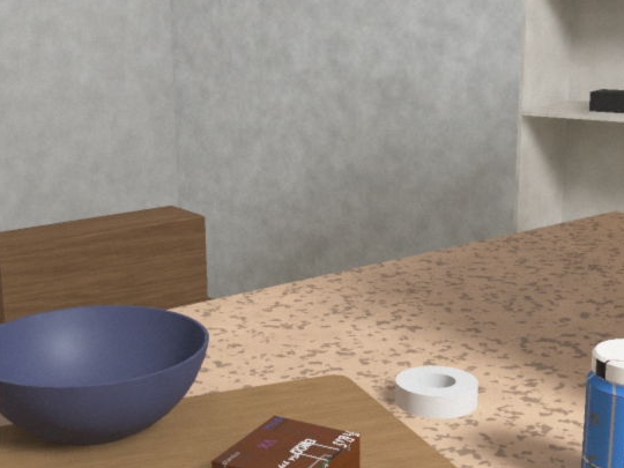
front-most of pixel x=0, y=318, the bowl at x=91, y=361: bowl at x=91, y=361
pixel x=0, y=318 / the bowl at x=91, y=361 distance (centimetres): 166
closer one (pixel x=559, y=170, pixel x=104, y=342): pixel x=104, y=342
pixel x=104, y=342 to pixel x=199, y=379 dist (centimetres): 9
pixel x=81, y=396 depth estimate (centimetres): 70
